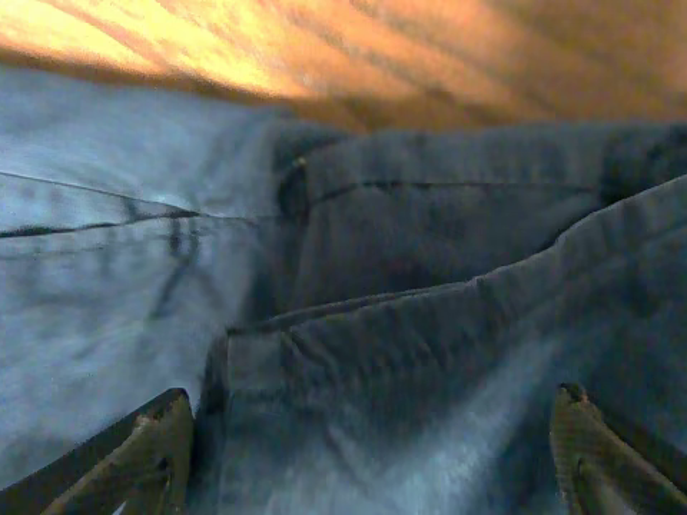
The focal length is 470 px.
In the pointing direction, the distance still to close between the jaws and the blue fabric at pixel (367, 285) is 0.045 m.
